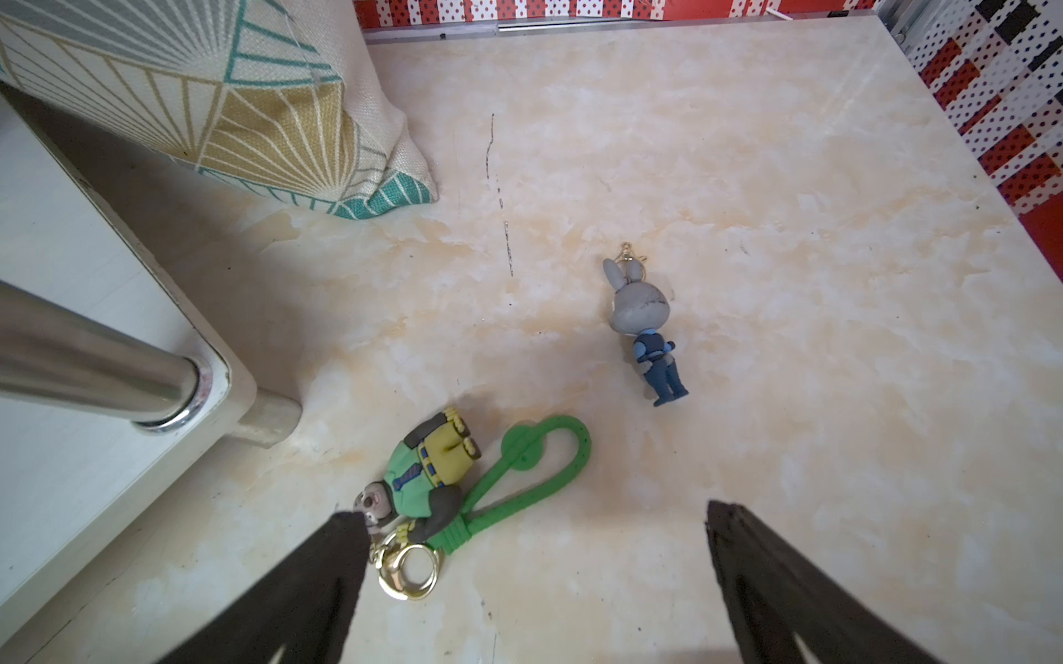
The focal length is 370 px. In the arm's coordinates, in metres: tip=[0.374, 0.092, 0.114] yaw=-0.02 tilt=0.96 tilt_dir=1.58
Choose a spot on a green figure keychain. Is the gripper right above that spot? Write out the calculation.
Green figure keychain: pixel (522, 441)
Where the gripper would land: (543, 540)
Gap right in the image: about -0.011 m
Gap up in the image: about 0.044 m
Image right, in the arm's axes = (cos(yaw), sin(yaw)) = (cos(-0.02), sin(-0.02)) = (1.000, -0.020)
Image up, in the arm's axes = (-sin(yaw), cos(yaw)) = (0.020, 1.000)
Move = gap right * image right + gap up * image up = -0.011 * (1.000, -0.020) + 0.044 * (0.020, 1.000) = (-0.010, 0.044) m
Target = tip + move = (0.374, 0.092) + (-0.010, 0.044) = (0.364, 0.136) m
Length of the move = sqrt((-0.010)^2 + 0.044^2) = 0.045 m
Lined up (within 0.02 m)? 0.045 >= 0.02, so no
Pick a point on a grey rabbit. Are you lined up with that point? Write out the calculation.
Grey rabbit: pixel (640, 310)
Where the gripper would land: (543, 540)
Gap right in the image: about 0.054 m
Gap up in the image: about 0.105 m
Image right, in the arm's axes = (cos(yaw), sin(yaw)) = (cos(-0.02), sin(-0.02)) = (1.000, -0.020)
Image up, in the arm's axes = (-sin(yaw), cos(yaw)) = (0.020, 1.000)
Move = gap right * image right + gap up * image up = 0.054 * (1.000, -0.020) + 0.105 * (0.020, 1.000) = (0.056, 0.104) m
Target = tip + move = (0.374, 0.092) + (0.056, 0.104) = (0.430, 0.196) m
Length of the move = sqrt(0.056^2 + 0.104^2) = 0.118 m
Lined up (within 0.02 m)? 0.118 >= 0.02, so no
